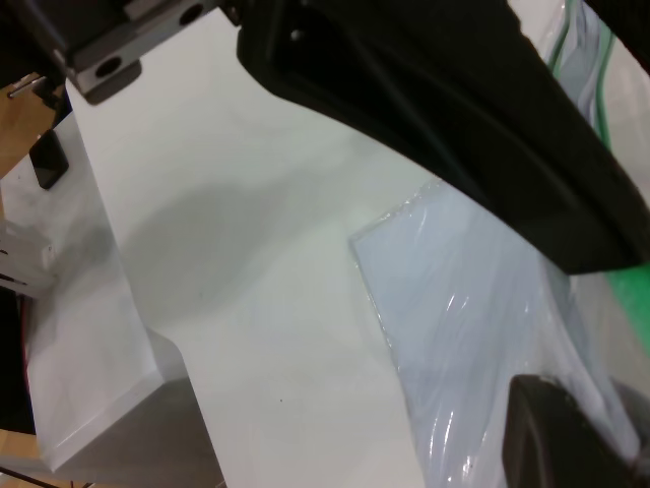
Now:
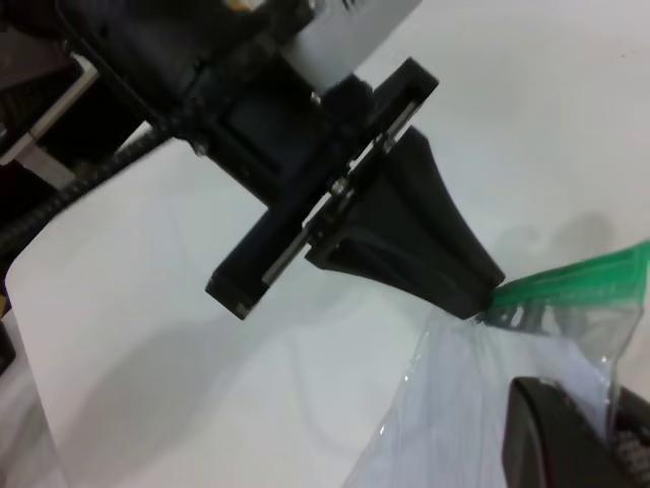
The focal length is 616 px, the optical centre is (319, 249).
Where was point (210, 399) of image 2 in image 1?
[283, 227]
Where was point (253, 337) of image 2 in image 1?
[333, 168]
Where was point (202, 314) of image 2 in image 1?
[278, 139]
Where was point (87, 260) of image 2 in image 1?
[153, 70]
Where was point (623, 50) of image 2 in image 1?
out of view
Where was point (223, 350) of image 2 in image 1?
[299, 178]
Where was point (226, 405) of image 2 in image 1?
[300, 234]
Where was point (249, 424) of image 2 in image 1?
[323, 256]
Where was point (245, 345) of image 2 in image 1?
[323, 175]
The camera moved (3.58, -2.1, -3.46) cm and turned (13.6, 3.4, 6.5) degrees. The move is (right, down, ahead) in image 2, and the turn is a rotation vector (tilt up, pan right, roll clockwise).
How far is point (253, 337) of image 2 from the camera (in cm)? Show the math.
Match in image 1: (333, 168)
Lens distortion: small
With the camera's turn undone = (333, 168) rotated by (-13.6, -3.4, -6.5) degrees = (295, 316)
Parallax in x = 295 - 253 = 42 px
Pixels from centre = 295 - 319 = -24 px
Depth = (focal length * move right - pixels from centre * move ahead) / parallax = (616 * 3.58 - (-24) * (-3.46)) / 42 = (2205.28 - 83.04) / 42 = 2122.24 / 42 = 50.5 cm
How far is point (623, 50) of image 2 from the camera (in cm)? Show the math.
Match in image 1: out of view, so can't triangulate
Depth by eye: about 45.6 cm
